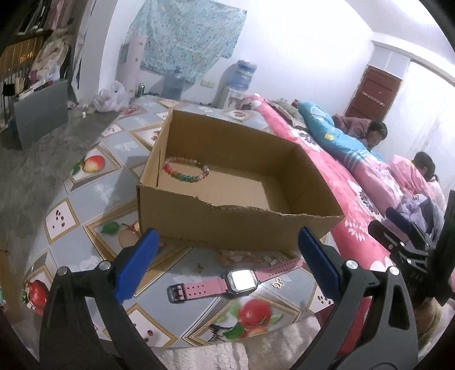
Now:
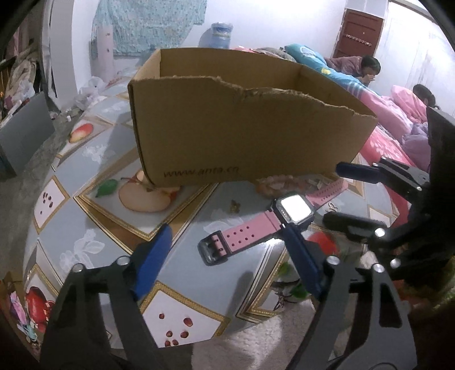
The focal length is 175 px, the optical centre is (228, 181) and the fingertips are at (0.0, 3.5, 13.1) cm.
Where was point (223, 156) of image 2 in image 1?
[197, 234]
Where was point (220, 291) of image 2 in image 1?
[174, 320]
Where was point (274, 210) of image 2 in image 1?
[225, 278]
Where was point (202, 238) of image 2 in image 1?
[171, 285]
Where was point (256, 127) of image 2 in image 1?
[222, 224]
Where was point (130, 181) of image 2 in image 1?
[128, 229]
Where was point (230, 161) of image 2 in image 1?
[202, 237]
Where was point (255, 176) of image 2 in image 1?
[220, 247]
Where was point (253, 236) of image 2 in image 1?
[205, 292]
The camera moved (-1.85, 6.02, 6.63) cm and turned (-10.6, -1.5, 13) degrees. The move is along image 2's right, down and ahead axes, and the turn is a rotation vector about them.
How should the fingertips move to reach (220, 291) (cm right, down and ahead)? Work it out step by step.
Same point in image 1: (174, 320)
Lens distortion: too large to triangulate
Estimated depth ≈ 12.1 cm
Right of the camera ≈ -0.7 cm
Down from the camera ≈ 9.0 cm
Offset = (right, down, depth) - fingertips = (-0.7, 9.0, 12.1) - (0.0, 3.5, 13.1) = (-0.7, 5.5, -1.0) cm
Is that point where the fingertips would close? no
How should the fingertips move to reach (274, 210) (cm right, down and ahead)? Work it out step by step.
Same point in image 1: (225, 278)
Lens distortion: large, but it mostly cancels out here
With the camera's turn undone = (225, 278) rotated by (10.6, 1.5, -13) degrees = (246, 237)
Disparity in x = 246 - 274 = -28 px
Pixels from centre = 246 - 228 = 18 px
Depth = (focal length × move right - pixels from centre × move ahead) / disparity = (175 × (-1.85) - 18 × 6.63) / (-28) = (-323.75 - 119.34) / (-28) = -443.09 / (-28) = 15.8 cm
Right of the camera ≈ 4.3 cm
Down from the camera ≈ 2.8 cm
Offset = (right, down, depth) - fingertips = (4.3, 2.8, 15.8) - (0.0, 3.5, 13.1) = (4.3, -0.7, 2.7) cm
Is that point where the fingertips would close? no
